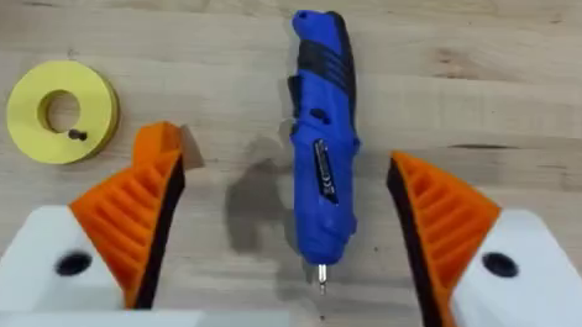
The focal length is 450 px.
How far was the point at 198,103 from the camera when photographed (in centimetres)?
39.2

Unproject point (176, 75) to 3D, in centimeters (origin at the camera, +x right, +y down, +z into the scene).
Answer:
(-10.2, -7.8, 39.2)

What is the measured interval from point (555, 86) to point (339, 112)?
202 millimetres

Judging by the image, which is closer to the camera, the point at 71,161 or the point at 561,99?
the point at 71,161

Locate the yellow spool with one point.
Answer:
(61, 110)

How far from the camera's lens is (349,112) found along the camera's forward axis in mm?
361

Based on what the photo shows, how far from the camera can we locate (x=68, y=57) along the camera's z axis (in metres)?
0.390

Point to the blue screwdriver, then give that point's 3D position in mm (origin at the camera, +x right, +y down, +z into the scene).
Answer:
(321,143), at (24, -15, 349)

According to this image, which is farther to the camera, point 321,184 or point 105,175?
point 105,175

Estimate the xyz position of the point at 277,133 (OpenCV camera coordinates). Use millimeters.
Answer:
(-12, -26, 393)

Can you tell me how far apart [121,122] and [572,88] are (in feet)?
1.302

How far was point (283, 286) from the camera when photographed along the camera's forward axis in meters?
0.387

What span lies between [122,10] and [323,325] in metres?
0.325

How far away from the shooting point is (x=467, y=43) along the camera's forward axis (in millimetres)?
401

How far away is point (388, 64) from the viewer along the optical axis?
0.398 metres

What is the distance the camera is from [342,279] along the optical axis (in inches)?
15.31

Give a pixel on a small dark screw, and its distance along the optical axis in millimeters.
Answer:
[77,133], 361 millimeters

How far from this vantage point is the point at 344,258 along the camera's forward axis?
390 mm

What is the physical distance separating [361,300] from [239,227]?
11.9 centimetres
